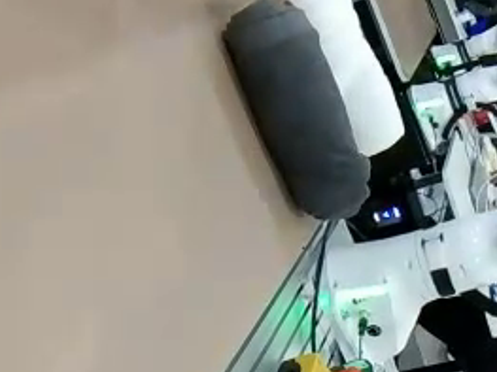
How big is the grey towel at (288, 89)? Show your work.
Actual size: about 21.0 cm
Edge pixels: (255, 3), (339, 218)
Size in the image = sqrt((339 - 255)^2 + (218 - 3)^2) = 231 px
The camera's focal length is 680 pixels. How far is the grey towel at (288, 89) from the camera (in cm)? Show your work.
Depth = focal length * actual size / size in the image = 680 * 21.0 / 231 = 61.8 cm
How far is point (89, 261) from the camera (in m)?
0.367
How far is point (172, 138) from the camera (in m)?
0.476
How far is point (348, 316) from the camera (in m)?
1.016
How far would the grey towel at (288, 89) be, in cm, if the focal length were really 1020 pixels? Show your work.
Depth = focal length * actual size / size in the image = 1020 * 21.0 / 231 = 92.7 cm
